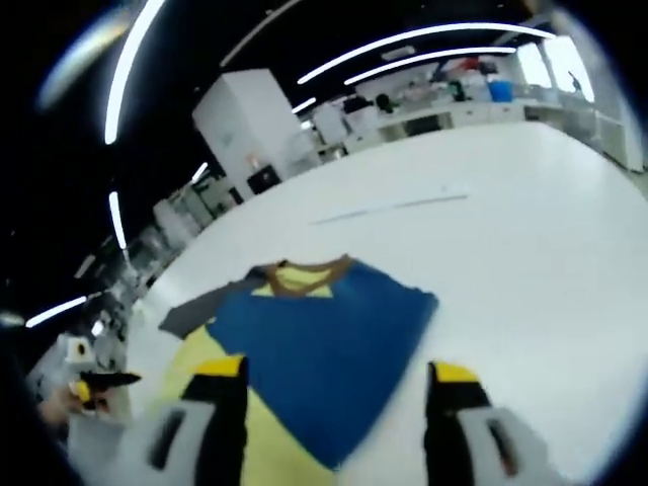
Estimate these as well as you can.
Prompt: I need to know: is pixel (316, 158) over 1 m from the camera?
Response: yes

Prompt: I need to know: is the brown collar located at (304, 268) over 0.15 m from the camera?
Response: yes

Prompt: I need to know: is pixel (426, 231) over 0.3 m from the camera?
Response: no

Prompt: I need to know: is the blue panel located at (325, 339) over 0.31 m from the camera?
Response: no

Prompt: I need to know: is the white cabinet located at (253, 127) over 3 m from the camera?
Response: no

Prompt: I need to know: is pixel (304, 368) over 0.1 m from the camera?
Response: yes

